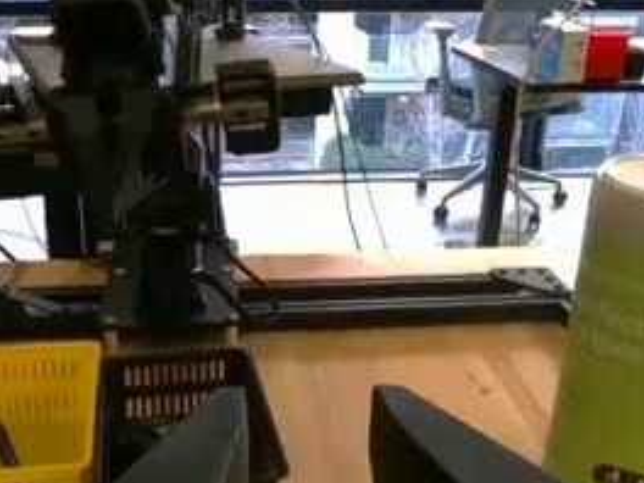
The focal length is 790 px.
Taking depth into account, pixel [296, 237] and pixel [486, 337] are 2.32 m apart.
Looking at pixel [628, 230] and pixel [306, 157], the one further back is pixel [306, 157].
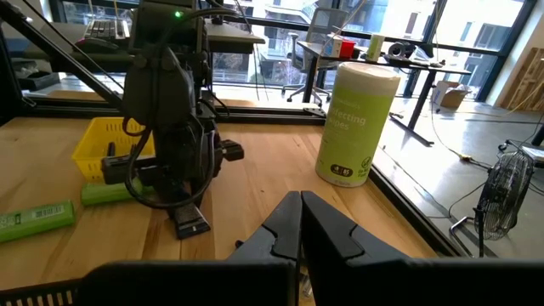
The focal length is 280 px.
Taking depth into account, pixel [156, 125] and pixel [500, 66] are 5.62 m apart.
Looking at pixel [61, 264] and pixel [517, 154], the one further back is pixel [517, 154].
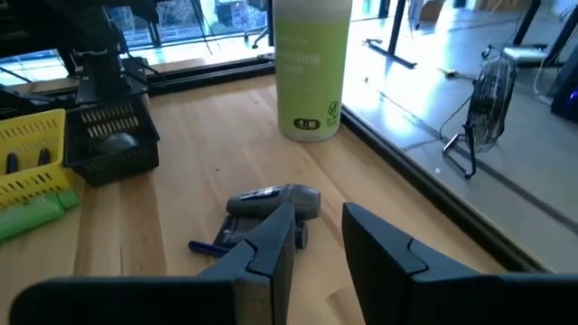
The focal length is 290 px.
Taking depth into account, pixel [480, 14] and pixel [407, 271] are 5.52 m apart.
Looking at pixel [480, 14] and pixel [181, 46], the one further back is pixel [480, 14].
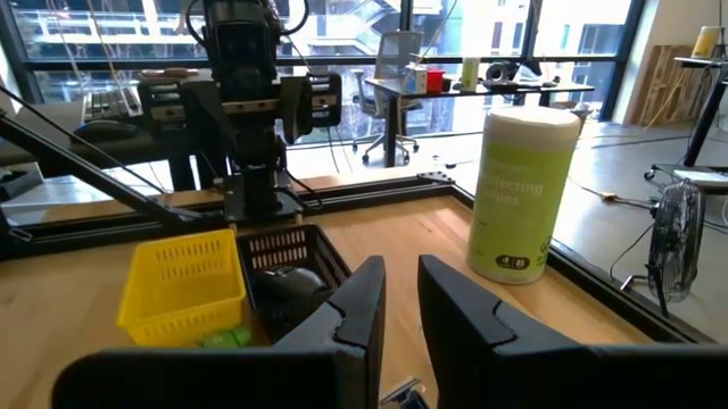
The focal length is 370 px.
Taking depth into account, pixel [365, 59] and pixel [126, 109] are 2.79 m apart.
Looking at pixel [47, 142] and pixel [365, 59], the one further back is pixel [365, 59].
